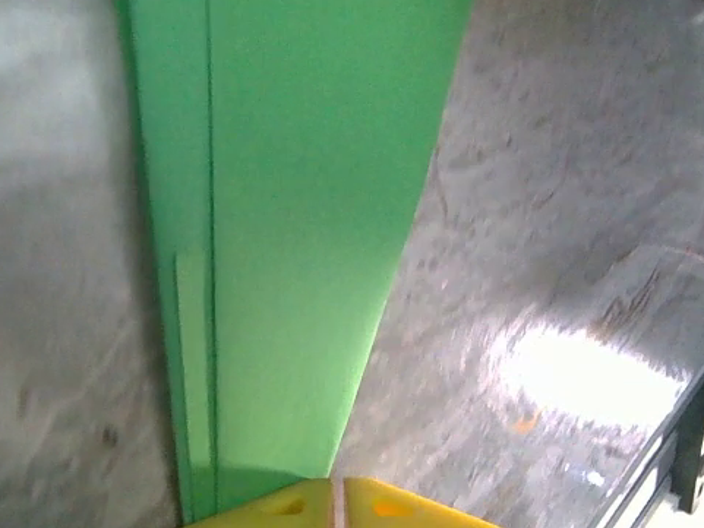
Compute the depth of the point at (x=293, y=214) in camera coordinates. approximately 74 millimeters
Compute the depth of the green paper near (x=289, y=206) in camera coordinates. approximately 73 millimeters
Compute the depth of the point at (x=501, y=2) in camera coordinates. approximately 92 millimeters
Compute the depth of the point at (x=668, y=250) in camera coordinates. approximately 178 millimeters
